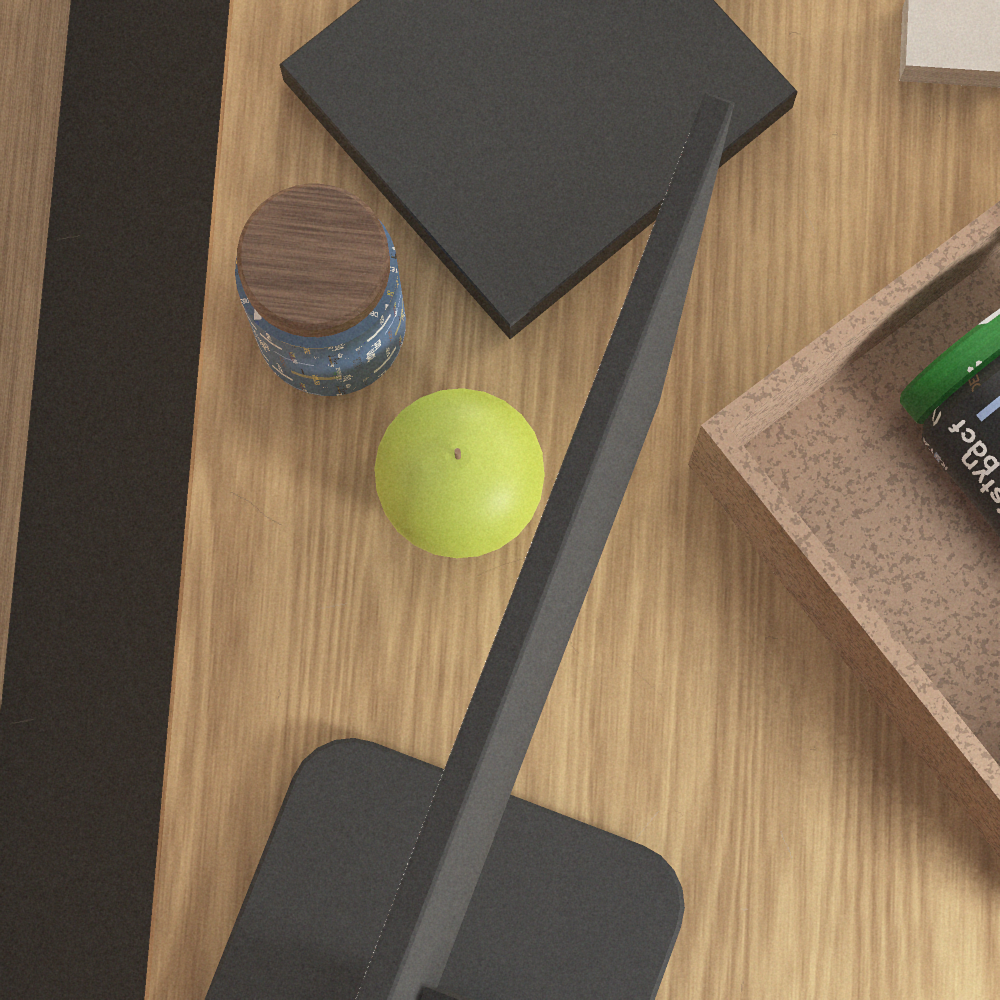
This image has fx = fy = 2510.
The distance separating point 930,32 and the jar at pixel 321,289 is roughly 303 millimeters.
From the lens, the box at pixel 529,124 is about 1072 millimeters away.
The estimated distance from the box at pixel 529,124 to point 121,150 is 750 millimeters.
